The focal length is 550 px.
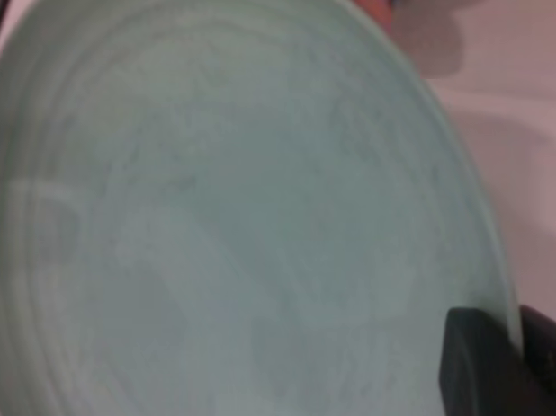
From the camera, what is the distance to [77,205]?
0.653 feet

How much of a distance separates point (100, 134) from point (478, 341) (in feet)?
0.456

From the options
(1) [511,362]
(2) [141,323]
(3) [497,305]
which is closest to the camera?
(1) [511,362]

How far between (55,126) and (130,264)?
58mm

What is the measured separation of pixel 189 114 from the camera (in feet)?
0.559

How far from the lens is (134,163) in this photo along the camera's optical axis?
7.25 inches

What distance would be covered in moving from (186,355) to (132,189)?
2.32 inches

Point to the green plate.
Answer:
[241,218]

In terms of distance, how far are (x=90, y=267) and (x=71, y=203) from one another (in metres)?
0.024

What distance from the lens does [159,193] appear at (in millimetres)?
181

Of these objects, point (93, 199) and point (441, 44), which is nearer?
point (93, 199)

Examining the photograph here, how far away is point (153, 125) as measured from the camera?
178 millimetres

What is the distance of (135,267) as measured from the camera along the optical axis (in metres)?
0.189

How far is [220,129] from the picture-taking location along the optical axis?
0.165m

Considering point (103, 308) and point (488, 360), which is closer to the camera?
point (488, 360)

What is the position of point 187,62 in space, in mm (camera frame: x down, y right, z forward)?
(-44, -27, 166)

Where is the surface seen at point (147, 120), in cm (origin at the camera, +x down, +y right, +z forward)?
(-2.8, -4.3, 17.9)

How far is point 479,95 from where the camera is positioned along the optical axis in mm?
283
